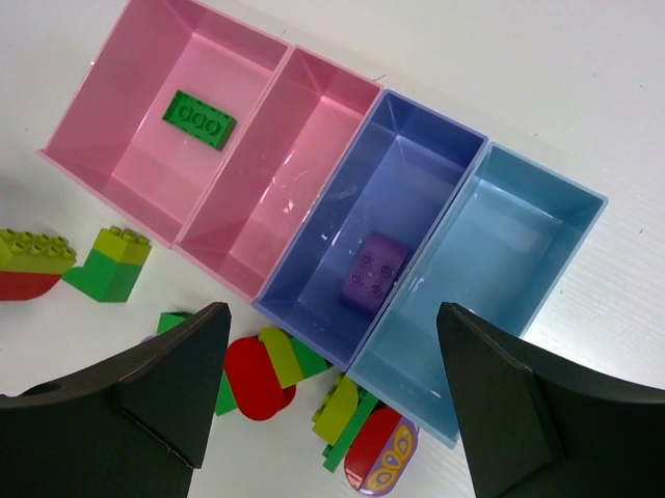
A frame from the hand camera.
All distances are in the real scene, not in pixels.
The segment joining the spot at column 275, row 368 and the spot at column 195, row 105 has a length of 24 centimeters.
In this photo, of the spot at column 609, row 255 and the spot at column 154, row 416, the one closer to the camera is the spot at column 154, row 416.
Along the camera's viewing axis, the spot at column 126, row 302 is 37 centimeters out.
Comparing how far the spot at column 195, row 105 and the spot at column 614, row 24 are from the camera, the farther is the spot at column 195, row 105.
The estimated depth of the spot at column 294, row 420 from the camera is 32 centimeters.
Looking through the camera, the spot at column 275, row 368 is about 30 centimeters away.
